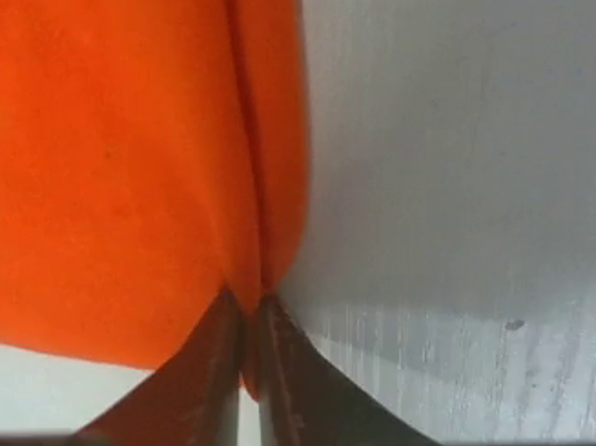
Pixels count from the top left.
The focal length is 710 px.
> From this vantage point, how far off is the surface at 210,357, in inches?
Approximately 4.1 in.
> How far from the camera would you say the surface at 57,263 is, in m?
Approximately 0.178 m.
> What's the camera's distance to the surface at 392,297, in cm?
Approximately 15.5 cm.
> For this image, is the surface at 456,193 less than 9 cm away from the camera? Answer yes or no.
No.
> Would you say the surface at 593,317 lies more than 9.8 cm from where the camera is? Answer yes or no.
Yes.
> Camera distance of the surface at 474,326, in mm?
Approximately 149 mm.
